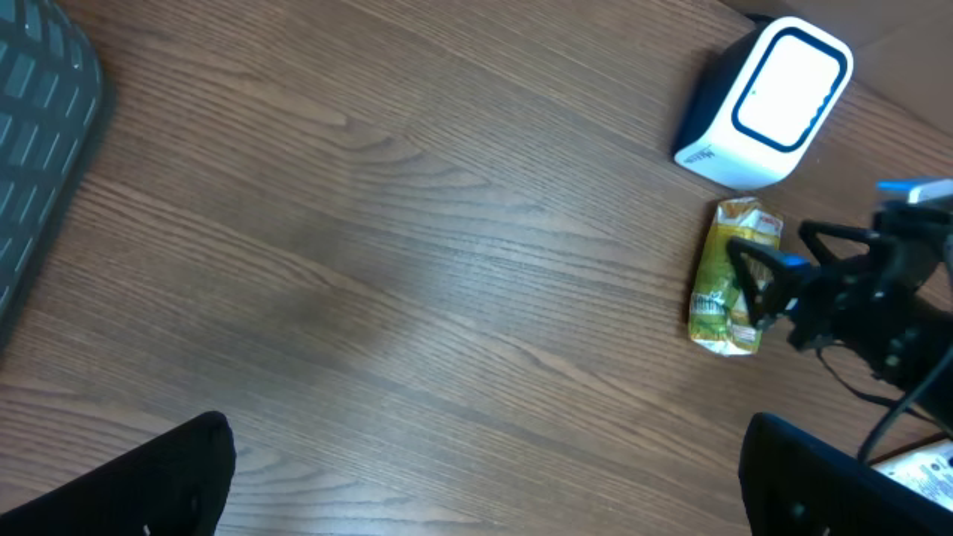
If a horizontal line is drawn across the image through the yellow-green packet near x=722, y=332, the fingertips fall below it.
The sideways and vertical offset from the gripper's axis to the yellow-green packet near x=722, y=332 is 21.9cm to the right and 17.0cm down.
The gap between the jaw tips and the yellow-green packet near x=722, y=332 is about 40.5cm.
